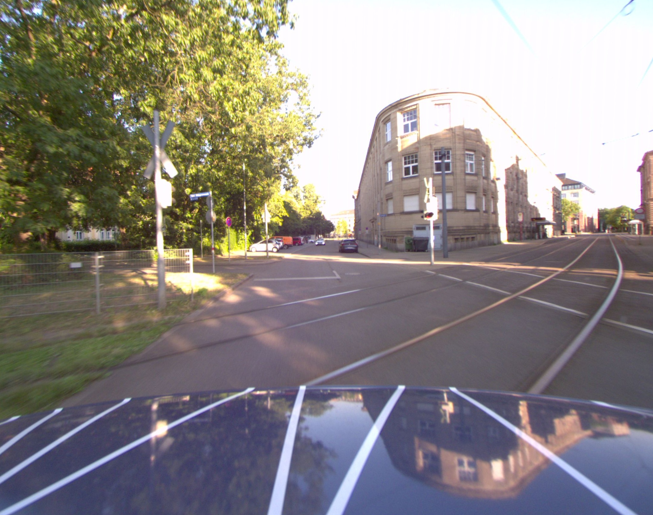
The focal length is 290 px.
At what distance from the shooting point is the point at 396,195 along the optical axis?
31.9 m

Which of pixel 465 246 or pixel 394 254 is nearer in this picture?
pixel 394 254

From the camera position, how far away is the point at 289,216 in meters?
53.5

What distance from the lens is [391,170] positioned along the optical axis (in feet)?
109

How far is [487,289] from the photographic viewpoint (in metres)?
9.00

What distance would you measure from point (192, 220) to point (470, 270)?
64.8 ft

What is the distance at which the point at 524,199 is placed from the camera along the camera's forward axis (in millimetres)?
48130

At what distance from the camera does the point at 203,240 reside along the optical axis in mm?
26821

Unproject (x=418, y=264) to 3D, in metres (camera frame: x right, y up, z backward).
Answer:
(5.17, -0.37, -17.30)

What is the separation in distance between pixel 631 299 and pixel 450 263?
9876 millimetres

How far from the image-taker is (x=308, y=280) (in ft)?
37.0

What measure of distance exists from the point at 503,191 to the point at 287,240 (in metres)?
29.7

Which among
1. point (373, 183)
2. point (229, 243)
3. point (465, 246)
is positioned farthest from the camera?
point (373, 183)

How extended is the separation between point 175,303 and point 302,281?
4.90 m

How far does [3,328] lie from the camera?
498 centimetres

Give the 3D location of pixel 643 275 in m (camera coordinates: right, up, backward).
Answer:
(11.34, -0.62, -11.59)

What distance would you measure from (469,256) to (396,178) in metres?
13.7

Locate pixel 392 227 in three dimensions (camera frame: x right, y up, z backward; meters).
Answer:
(7.12, 3.39, -32.87)

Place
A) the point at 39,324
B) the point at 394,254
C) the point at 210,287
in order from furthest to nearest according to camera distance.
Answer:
the point at 394,254
the point at 210,287
the point at 39,324

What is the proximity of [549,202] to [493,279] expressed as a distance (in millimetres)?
78470

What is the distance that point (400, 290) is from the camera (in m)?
9.09

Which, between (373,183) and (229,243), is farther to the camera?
(373,183)

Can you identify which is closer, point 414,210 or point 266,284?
point 266,284
